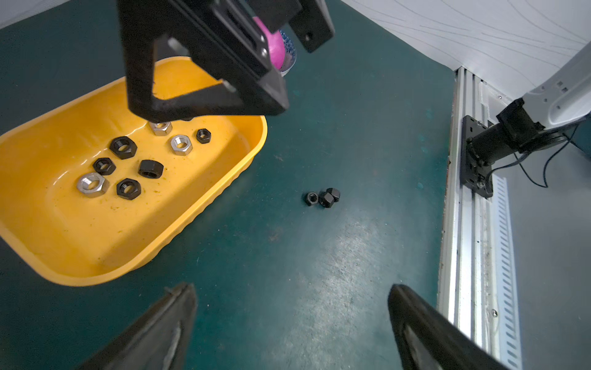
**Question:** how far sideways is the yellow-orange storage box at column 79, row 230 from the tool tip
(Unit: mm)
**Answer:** Left by 228 millimeters.

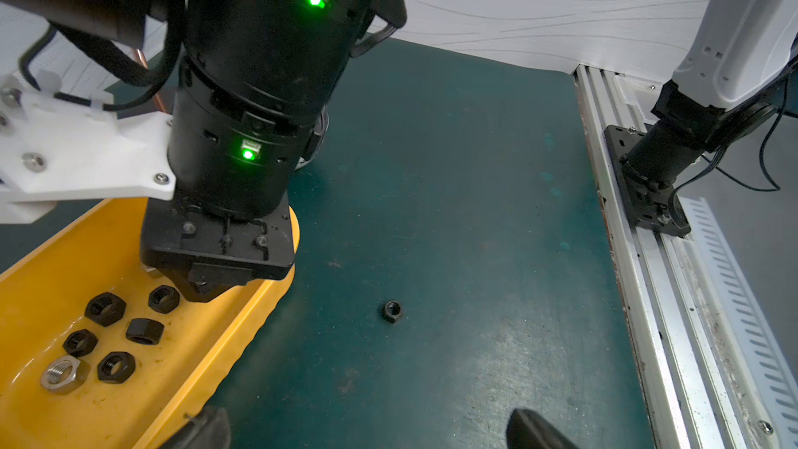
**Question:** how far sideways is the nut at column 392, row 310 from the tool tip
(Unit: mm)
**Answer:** Right by 24 millimeters.

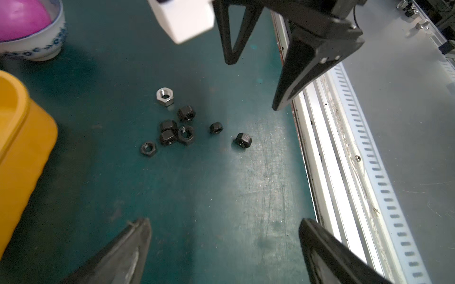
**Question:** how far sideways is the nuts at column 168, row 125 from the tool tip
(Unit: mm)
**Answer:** Left by 76 millimeters.

